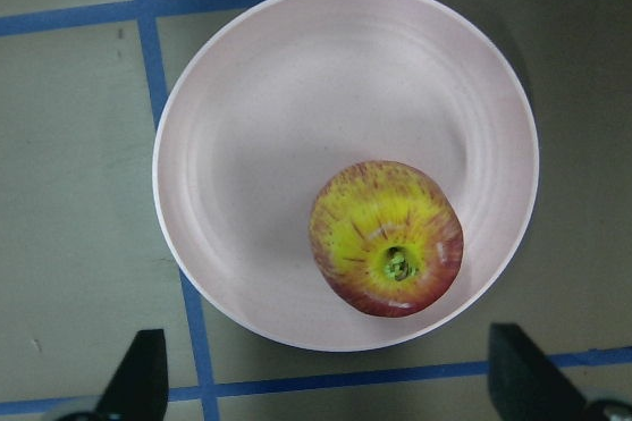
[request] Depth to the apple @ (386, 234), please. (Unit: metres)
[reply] 0.229
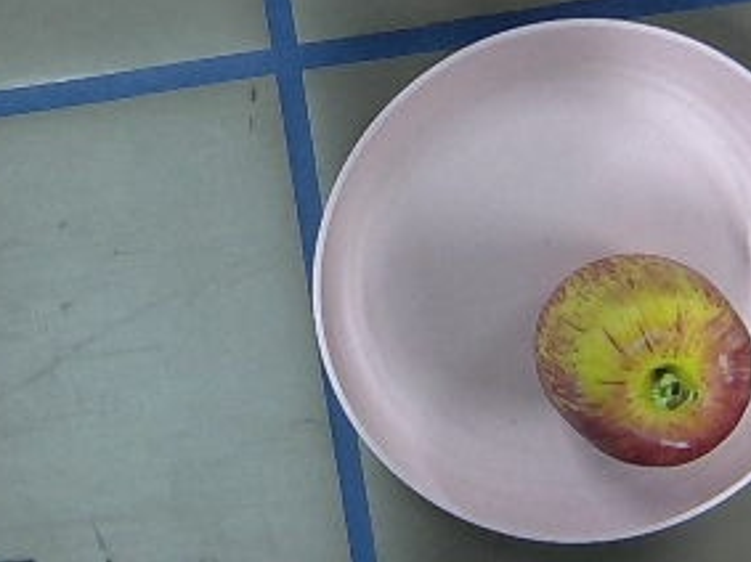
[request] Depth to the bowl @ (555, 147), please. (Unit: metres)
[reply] 0.471
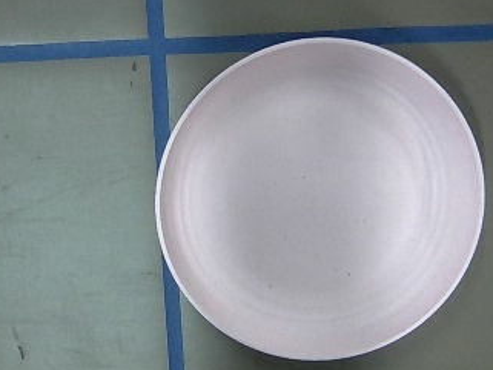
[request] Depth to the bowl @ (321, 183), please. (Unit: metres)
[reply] 0.452
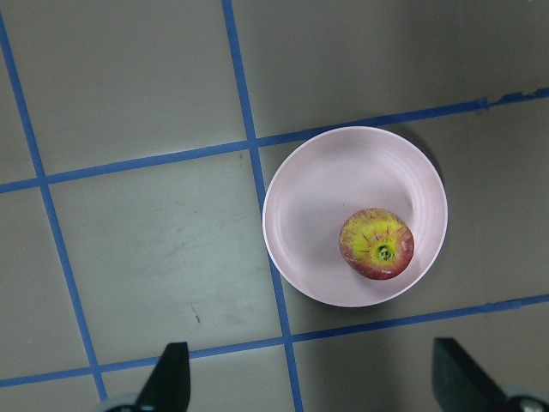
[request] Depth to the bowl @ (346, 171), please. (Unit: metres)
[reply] 0.441
